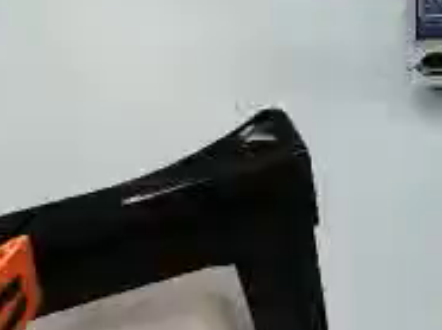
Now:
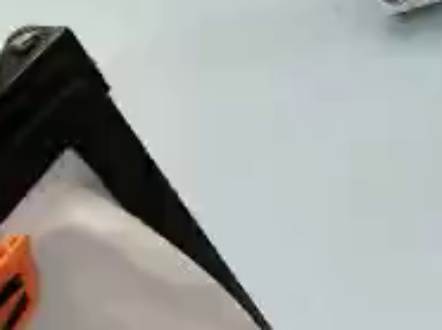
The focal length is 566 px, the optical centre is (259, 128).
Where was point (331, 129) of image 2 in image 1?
[335, 168]
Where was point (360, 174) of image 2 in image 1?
[345, 212]
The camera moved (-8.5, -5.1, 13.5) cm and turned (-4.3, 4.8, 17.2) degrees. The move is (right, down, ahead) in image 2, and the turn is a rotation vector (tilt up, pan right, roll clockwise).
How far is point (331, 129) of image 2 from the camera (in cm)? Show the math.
In image 1: (335, 168)
Lens distortion: small
With the camera's turn undone = (335, 168) rotated by (4.3, -4.8, -17.2) degrees = (290, 109)
Parallax in x = 290 − 331 = -41 px
Pixels from centre = 290 − 259 = 31 px
Depth = (focal length × move right − pixels from centre × move ahead) ÷ parallax = (566 × (-8.5) − 31 × 13.5) ÷ (-41) = (-4811 − 418.5) ÷ (-41) = -5229.5 ÷ (-41) = 127.5 cm
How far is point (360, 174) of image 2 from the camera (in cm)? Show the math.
In image 1: (345, 212)
Lens distortion: small
With the camera's turn undone = (345, 212) rotated by (4.3, -4.8, -17.2) degrees = (312, 147)
Parallax in x = 312 − 360 = -48 px
Pixels from centre = 312 − 259 = 53 px
Depth = (focal length × move right − pixels from centre × move ahead) ÷ parallax = (566 × (-8.5) − 53 × 13.5) ÷ (-48) = (-4811 − 715.5) ÷ (-48) = -5526.5 ÷ (-48) = 115.1 cm
